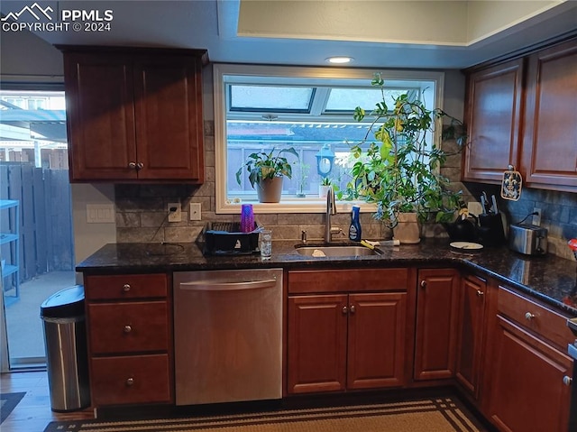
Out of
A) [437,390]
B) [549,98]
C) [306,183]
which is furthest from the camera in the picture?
[306,183]

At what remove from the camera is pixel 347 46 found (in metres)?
2.45

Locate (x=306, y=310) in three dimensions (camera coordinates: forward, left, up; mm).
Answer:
(2498, -101, -545)

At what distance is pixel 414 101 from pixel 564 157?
3.70 feet

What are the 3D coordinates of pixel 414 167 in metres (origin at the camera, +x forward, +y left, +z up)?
(2.90, -0.84, 0.32)

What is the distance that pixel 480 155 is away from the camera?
287cm

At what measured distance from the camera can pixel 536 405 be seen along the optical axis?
191 cm

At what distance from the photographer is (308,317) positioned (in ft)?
8.22

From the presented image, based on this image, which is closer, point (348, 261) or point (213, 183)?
point (348, 261)

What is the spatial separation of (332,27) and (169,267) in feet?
5.15

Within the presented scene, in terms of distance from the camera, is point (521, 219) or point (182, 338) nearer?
point (182, 338)

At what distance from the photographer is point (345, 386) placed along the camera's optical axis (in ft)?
8.51

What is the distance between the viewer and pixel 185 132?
257 cm

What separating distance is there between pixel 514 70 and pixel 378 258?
4.41ft

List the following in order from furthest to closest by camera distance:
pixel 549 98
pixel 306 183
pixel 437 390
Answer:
1. pixel 306 183
2. pixel 437 390
3. pixel 549 98

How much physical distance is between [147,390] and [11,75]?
2.14m

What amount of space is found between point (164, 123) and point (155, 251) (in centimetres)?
77

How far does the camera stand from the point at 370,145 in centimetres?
314

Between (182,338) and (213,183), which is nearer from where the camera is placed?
(182,338)

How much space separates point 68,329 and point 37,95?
1.57 m

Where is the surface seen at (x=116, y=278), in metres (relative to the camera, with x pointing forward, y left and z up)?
(2.34, 0.93, -0.34)

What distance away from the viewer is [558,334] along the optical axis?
179 centimetres

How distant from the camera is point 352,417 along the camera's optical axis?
252 centimetres
